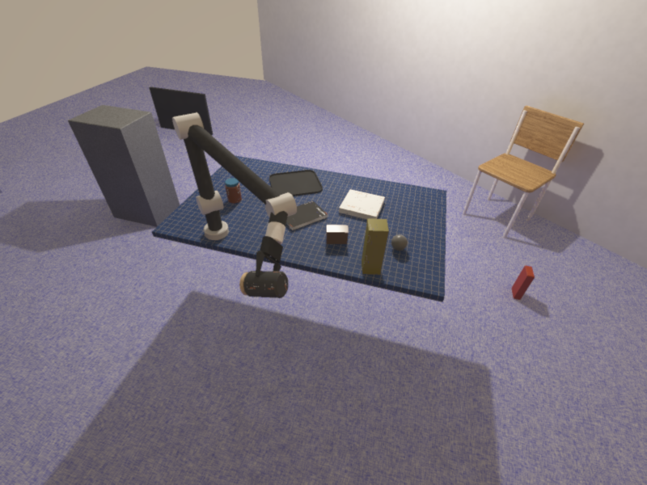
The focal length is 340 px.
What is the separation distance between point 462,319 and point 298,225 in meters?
1.275

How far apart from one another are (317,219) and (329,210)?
0.102 m

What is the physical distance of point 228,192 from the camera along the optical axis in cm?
160.3

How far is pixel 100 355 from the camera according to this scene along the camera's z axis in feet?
6.123

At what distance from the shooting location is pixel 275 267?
3.663ft

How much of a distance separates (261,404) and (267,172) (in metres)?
1.211

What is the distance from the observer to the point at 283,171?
1887mm

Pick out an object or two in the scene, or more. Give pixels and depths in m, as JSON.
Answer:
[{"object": "box", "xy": [374, 246], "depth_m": 1.216}, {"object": "jar", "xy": [264, 284], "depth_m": 1.008}, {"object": "ball", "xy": [399, 242], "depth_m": 1.377}]

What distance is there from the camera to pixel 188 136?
3.889 feet

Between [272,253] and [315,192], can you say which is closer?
[272,253]

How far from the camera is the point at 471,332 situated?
2039 millimetres

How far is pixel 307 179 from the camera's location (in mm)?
1823

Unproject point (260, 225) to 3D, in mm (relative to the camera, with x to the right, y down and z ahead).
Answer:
(-285, -75, 1522)

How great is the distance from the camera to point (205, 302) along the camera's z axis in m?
2.156

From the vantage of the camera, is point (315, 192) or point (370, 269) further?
point (315, 192)

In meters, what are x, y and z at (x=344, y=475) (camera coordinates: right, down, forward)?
(0.093, 1.015, 1.472)

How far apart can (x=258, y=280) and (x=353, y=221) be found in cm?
67.0

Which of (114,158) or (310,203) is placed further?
(114,158)
